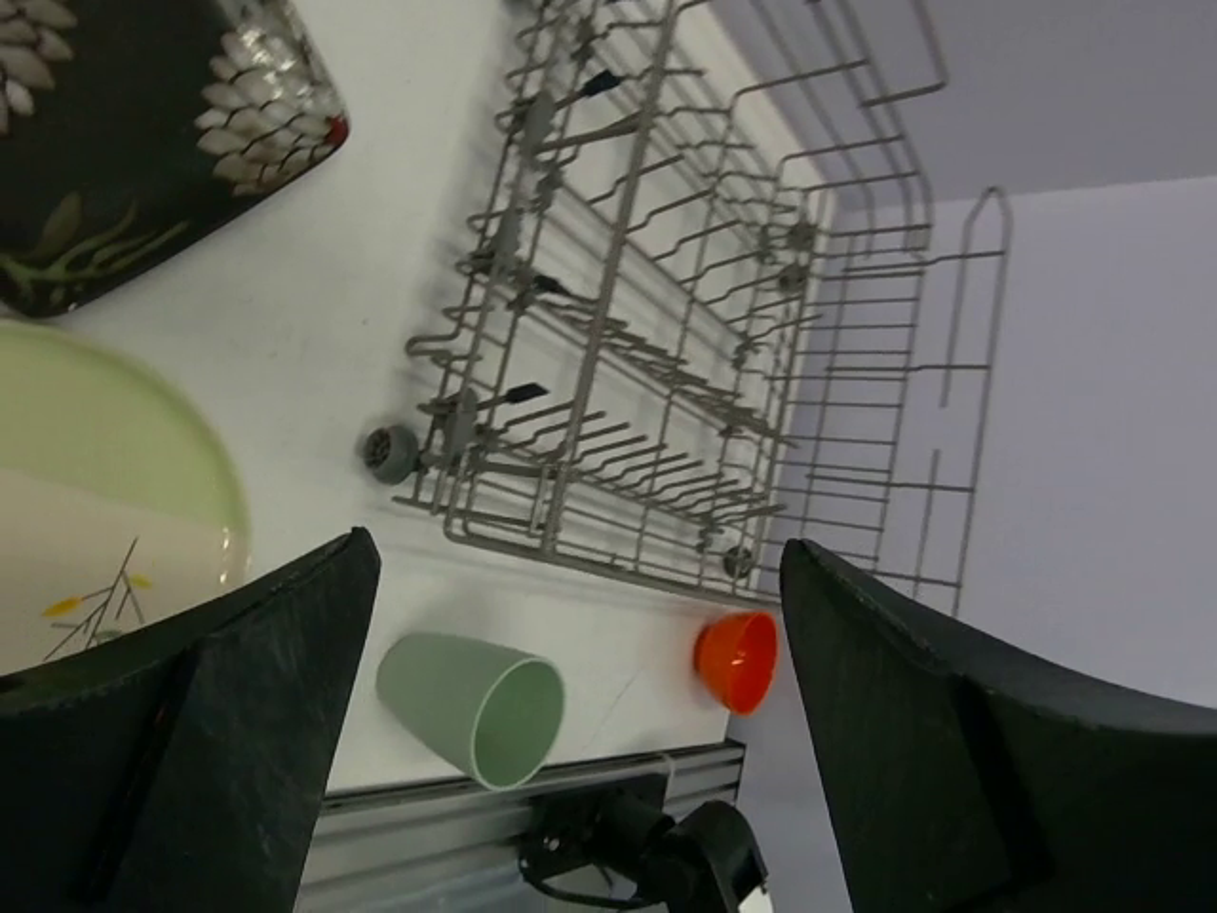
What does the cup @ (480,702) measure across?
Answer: Approximately 6.9 cm.
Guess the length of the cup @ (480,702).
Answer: Approximately 11.9 cm.
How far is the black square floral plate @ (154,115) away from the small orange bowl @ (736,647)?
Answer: Approximately 66.5 cm.
